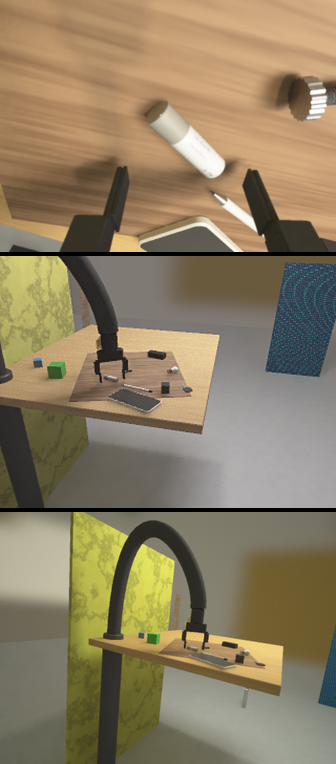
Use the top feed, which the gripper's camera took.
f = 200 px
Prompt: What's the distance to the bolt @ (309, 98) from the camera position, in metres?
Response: Depth: 0.08 m.

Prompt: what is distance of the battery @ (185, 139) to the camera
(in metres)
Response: Maybe 0.10 m.

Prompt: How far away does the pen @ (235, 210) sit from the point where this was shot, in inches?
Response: Close to 6 in.

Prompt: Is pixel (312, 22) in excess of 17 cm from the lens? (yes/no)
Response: no

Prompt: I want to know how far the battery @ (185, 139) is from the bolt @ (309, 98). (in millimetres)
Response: It's about 53 mm.

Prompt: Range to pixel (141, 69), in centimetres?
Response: Roughly 9 cm.

